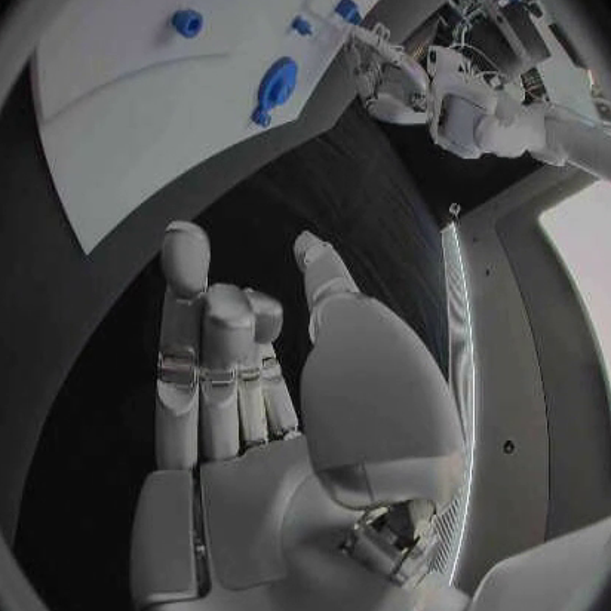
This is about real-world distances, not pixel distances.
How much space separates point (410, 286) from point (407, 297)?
11.4cm

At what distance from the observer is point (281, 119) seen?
0.943 ft

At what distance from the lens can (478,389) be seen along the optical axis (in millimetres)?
1162

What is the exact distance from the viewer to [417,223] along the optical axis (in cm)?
186.8

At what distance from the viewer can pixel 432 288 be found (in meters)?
1.692

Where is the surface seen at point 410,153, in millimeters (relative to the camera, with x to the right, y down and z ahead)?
(1393, -1643, 2198)

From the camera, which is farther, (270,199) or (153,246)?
(270,199)

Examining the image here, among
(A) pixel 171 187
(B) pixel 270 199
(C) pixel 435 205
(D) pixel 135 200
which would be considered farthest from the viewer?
(C) pixel 435 205

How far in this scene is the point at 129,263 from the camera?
0.626 feet

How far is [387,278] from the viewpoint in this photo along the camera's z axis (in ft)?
3.995

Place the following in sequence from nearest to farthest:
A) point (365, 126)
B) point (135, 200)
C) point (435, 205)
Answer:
1. point (135, 200)
2. point (365, 126)
3. point (435, 205)

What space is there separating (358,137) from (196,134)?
6.153 feet

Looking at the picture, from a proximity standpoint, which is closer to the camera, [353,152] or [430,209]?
[353,152]

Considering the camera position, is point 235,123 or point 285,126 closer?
point 235,123

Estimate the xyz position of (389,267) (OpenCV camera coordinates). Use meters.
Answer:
(0.558, -0.207, 1.262)

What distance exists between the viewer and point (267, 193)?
809 millimetres

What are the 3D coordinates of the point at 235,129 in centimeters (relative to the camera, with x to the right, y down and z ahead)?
(-8.6, -17.8, 20.7)

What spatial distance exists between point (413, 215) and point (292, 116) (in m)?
1.961

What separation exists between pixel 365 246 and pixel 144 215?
1130 millimetres

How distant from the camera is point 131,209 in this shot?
0.139 metres

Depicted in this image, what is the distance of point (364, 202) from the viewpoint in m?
1.276

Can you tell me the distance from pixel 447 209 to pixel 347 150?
2.027 meters

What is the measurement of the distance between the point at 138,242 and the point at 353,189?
1303 millimetres
